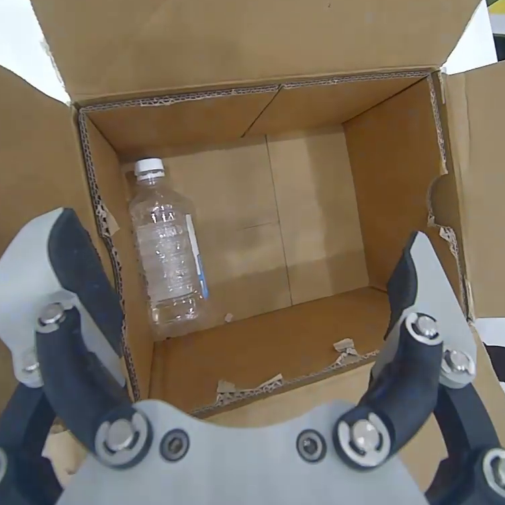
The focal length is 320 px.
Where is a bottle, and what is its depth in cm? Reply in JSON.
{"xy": [160, 215], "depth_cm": 32.6}
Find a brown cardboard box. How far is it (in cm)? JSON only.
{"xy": [253, 25], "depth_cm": 20.1}
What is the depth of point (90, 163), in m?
0.222
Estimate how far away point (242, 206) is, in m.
0.397
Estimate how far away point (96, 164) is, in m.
0.233
